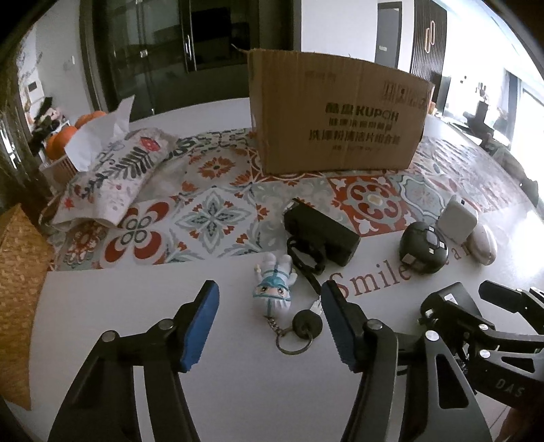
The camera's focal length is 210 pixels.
The point at (400, 272) appears at a camera distance of 160 mm.
Comparing the point at (419, 90) with the point at (205, 95), the nearer to the camera is the point at (419, 90).
Depth-wise, of the point at (356, 162) and the point at (275, 367), the nearer is the point at (275, 367).
The distance from the point at (275, 367) to the point at (205, 95) is 741 mm.
Seen from the camera, the point at (223, 329) lies at a depth of 136 mm.
The z-distance from the camera to the point at (373, 289) is 152 mm.
